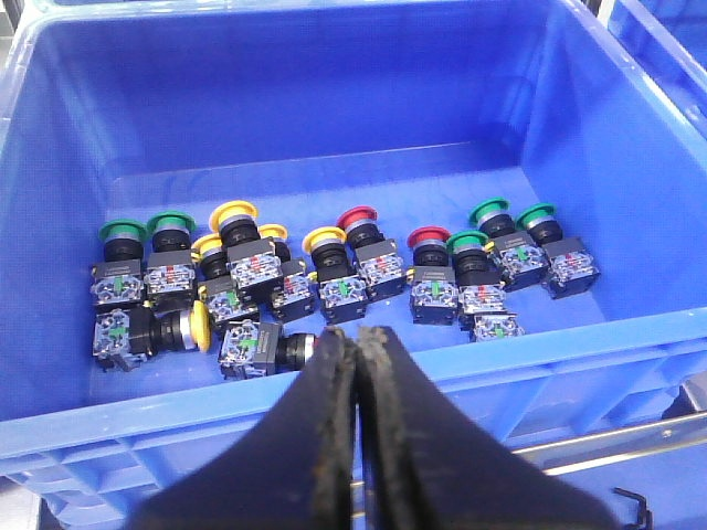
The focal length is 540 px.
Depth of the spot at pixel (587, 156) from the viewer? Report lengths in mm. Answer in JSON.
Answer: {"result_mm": 439}
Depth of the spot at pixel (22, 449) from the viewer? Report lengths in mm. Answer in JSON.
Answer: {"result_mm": 209}
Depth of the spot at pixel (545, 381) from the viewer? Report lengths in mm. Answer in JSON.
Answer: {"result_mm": 273}
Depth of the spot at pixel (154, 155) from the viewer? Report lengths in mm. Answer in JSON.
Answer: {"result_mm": 501}
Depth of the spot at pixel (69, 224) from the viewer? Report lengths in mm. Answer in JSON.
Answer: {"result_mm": 390}
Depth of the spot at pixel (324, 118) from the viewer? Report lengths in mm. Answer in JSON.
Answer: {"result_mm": 507}
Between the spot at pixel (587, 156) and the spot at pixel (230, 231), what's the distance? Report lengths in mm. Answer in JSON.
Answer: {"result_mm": 290}
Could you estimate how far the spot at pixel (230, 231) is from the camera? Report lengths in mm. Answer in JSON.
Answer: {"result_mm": 414}
